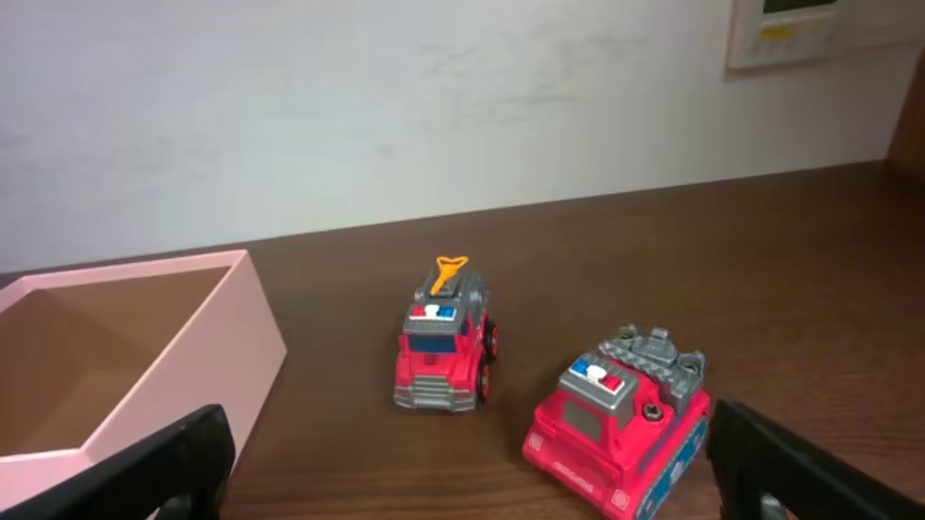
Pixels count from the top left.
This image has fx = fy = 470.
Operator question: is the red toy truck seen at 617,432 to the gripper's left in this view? No
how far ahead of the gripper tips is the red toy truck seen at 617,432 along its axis I'd say 0.097 m.
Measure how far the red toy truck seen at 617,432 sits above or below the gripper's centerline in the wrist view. Move 0.097 m down.
